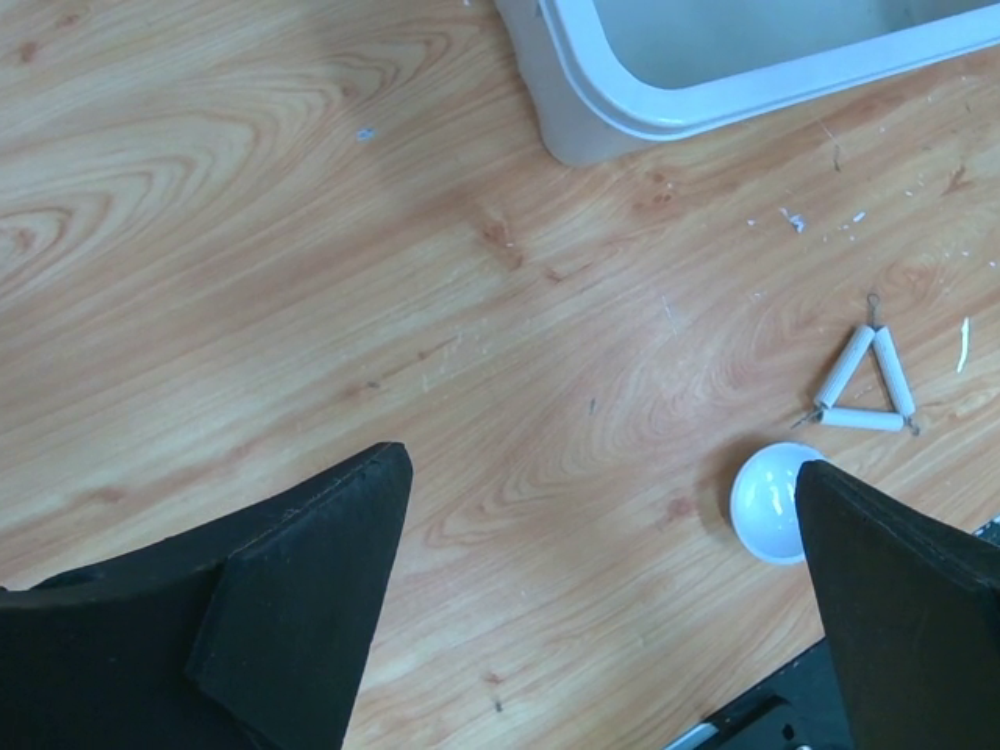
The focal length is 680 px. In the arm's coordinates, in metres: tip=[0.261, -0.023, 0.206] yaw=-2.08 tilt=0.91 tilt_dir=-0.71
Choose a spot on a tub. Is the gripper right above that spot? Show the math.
Tub: at (607, 86)
Going straight down, the gripper lands at: (505, 422)
Offset right in the image ≈ 0.012 m
Offset up in the image ≈ 0.106 m
Image right, in the arm's axes = (cos(yaw), sin(yaw)) = (cos(-2.08), sin(-2.08)) = (-0.487, -0.873)
Image up, in the arm's axes = (-sin(yaw), cos(yaw)) = (0.873, -0.487)
Move = offset right × image right + offset up × image up = 0.012 × (-0.487, -0.873) + 0.106 × (0.873, -0.487) = (0.087, -0.062) m
Goal = tip + move = (0.261, -0.023) + (0.087, -0.062) = (0.348, -0.085) m
Distance to move = √(0.087² + (-0.062)²) = 0.107 m
Lined up (within 0.02 m)? 0.107 ≥ 0.02, so no
